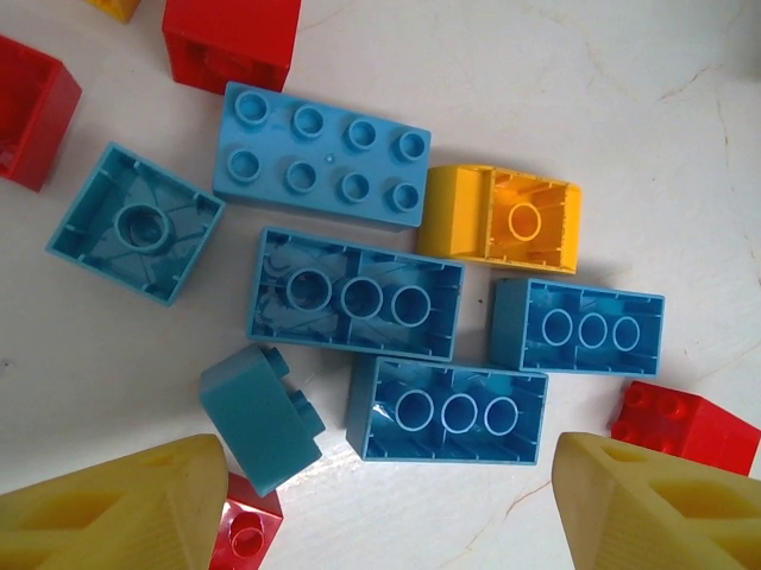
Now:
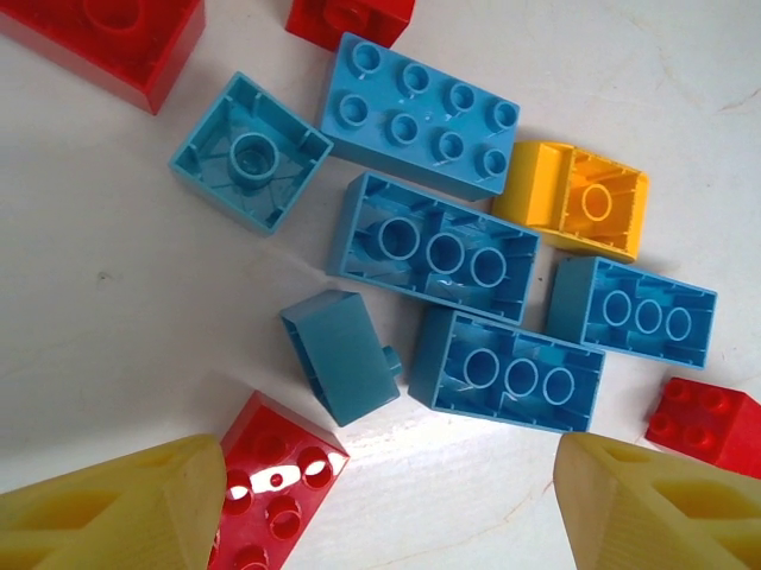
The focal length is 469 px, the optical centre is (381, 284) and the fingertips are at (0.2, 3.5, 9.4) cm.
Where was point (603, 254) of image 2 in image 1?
[536, 274]
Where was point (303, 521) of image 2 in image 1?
out of view
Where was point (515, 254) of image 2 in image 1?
[444, 285]
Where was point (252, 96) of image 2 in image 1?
[132, 165]
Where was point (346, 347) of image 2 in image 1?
[256, 416]
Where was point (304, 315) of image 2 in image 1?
[210, 387]
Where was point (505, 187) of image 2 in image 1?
[424, 217]
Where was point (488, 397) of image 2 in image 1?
[427, 436]
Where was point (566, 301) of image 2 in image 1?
[505, 324]
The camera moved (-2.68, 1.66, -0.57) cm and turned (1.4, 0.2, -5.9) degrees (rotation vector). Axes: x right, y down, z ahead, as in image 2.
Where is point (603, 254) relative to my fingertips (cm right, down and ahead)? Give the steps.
Match in image 1: (536, 274)
Lens distortion: small
Without the rotation = (536, 274) rotated by (-1.4, -0.2, 5.9) degrees = (534, 301)
Parallax in x = 534 - 603 = -69 px
Pixels from centre = 534 - 381 = 153 px
Depth = (focal length · move right - pixels from centre · move ahead) / parallax = (469 · (-2.68) - 153 · (-0.57)) / (-69) = (-1256.92 - (-87.21)) / (-69) = -1169.71 / (-69) = 17.0 cm
Right of the camera = (x - centre x) · depth / focal length = (603 - 381) · 17.0 / 469 = 8.0 cm
Down from the camera = (y - centre y) · depth / focal length = (254 - 284) · 17.0 / 469 = -1.1 cm
From the fingertips = (right, down, depth) - fingertips = (8.0, -1.1, 17.0) - (0.2, 3.5, 9.4) = (7.8, -4.6, 7.6) cm
Between the fingers? no
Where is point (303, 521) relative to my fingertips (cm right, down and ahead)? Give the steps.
Match in image 1: out of view, so can't triangulate
Estimated depth ≈ 13.6 cm
Right of the camera = (x - centre x) · depth / focal length = (303 - 381) · 13.6 / 469 = -2.3 cm
Down from the camera = (y - centre y) · depth / focal length = (521 - 284) · 13.6 / 469 = 6.9 cm
From the fingertips = (right, down, depth) - fingertips = (-2.3, 6.9, 13.6) - (0.2, 3.5, 9.4) = (-2.5, 3.4, 4.2) cm
Between the fingers? no
